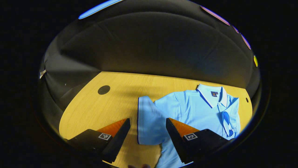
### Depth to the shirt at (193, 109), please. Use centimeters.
19.9 cm

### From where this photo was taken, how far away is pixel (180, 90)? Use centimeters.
25.9 cm

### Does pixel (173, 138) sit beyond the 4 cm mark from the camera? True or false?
true

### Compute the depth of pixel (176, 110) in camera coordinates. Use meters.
0.205 m

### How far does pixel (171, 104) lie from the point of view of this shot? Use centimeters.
22.1 cm

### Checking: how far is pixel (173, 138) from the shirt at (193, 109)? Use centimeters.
15.3 cm

